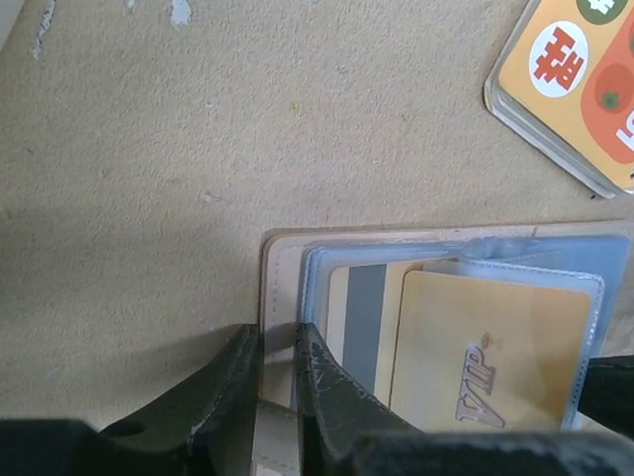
**Estimate how far from the lens the surface at (x=218, y=17) is. Answer in meters.**
about 0.12 m

**What's the range from the camera to the surface at (x=401, y=170) (meters)?**
about 0.15 m

**Quick one: depth of the surface at (x=515, y=48) (meters)?**
about 0.15 m

**closer to camera: the surface at (x=201, y=67) or the surface at (x=247, y=301)?**
the surface at (x=201, y=67)

**Give the depth of the surface at (x=129, y=317) relative to the camera. Answer in meters.**
about 0.13 m

**If I drew a straight line from the surface at (x=201, y=67) to the surface at (x=129, y=317), how long would it be (meters)?**
about 0.07 m

